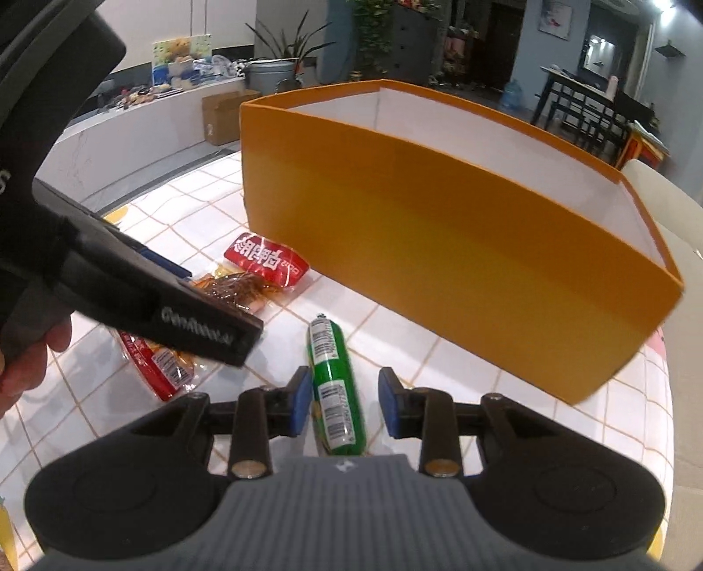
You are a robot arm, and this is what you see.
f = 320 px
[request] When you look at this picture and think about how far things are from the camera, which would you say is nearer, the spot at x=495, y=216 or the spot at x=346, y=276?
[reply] The spot at x=495, y=216 and the spot at x=346, y=276 differ in depth, and the closer of them is the spot at x=495, y=216.
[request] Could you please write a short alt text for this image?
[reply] A black gripper is poised with its jaws on either side of a green wrapped stick, in front of an orange box indoors.
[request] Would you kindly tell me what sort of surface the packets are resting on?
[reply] A white tabletop covering with a grid pattern
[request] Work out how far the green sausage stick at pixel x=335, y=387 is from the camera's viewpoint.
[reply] The green sausage stick at pixel x=335, y=387 is at a depth of 12.8 cm.
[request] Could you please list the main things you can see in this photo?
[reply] There is a black gripper, part of a hand, a green tube-shaped packet, a red and clear snack packet, an orange box with a white inside, and some furniture and plants in the background.
